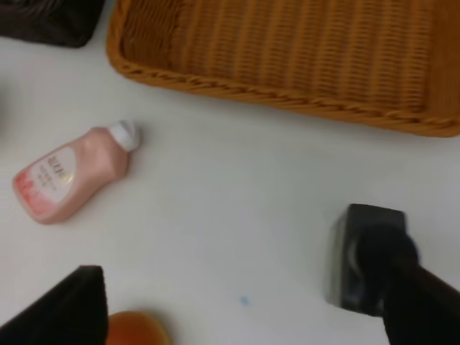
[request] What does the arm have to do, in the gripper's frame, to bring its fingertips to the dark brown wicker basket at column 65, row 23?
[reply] left by 13.9 centimetres, up by 4.6 centimetres, forward by 31.3 centimetres
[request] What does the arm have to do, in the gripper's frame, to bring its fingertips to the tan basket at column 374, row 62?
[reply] right by 14.4 centimetres, up by 0.9 centimetres, forward by 32.6 centimetres
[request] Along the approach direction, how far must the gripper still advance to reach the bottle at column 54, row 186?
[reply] 25.0 centimetres
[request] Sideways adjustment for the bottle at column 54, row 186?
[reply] left by 14.7 centimetres
